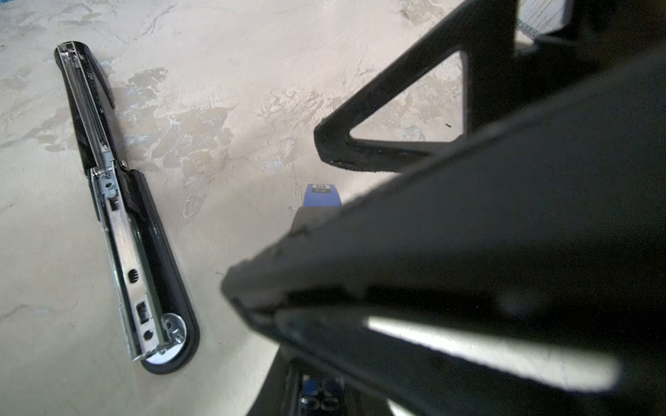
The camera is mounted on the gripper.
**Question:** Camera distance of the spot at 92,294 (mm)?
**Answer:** 171 mm.

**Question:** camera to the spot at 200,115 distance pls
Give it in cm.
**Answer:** 24.0 cm.

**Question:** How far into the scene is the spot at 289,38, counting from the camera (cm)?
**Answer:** 30.0 cm.

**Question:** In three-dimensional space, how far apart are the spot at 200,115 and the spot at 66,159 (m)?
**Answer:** 0.118 m.

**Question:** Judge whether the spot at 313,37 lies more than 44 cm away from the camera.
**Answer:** No.

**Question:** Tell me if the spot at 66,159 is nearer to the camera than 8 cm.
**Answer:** No.

